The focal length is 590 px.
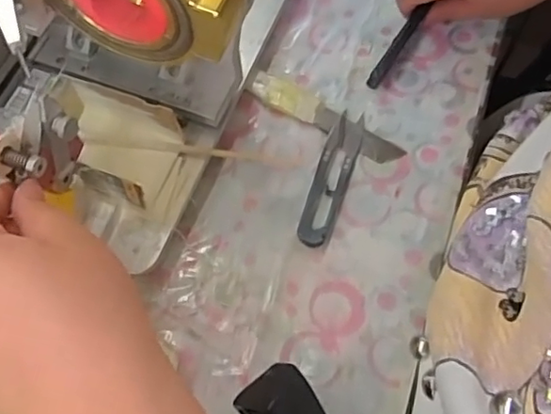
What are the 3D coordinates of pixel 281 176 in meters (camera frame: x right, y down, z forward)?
(0.004, -0.021, 0.403)

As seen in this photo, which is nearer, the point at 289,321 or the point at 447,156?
the point at 289,321

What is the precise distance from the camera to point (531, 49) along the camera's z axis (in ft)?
1.902

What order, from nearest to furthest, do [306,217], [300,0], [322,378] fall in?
[322,378], [306,217], [300,0]

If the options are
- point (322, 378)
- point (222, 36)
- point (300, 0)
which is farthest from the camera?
point (300, 0)

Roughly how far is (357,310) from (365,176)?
0.092 metres

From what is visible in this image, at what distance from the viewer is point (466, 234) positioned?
323mm

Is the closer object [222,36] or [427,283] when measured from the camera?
[222,36]

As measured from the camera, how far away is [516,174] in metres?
0.339

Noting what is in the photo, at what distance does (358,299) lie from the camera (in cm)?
37.0

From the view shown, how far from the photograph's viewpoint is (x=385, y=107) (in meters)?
0.425

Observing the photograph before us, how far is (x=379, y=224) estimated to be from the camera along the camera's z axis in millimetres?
390

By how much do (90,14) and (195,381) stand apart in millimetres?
213

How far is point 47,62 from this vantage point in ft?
1.311

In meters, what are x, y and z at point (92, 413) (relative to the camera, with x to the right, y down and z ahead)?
(-0.064, 0.072, 0.209)

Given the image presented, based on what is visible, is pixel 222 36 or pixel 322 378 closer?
pixel 222 36

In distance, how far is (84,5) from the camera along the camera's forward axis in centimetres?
29.9

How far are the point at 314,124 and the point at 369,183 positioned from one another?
57mm

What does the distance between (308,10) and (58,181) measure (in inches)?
10.03

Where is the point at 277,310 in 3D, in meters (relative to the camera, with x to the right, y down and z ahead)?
(0.001, 0.063, 0.369)

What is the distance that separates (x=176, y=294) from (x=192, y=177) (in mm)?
75

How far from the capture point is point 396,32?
44.2cm

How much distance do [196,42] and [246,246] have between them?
14.5 cm
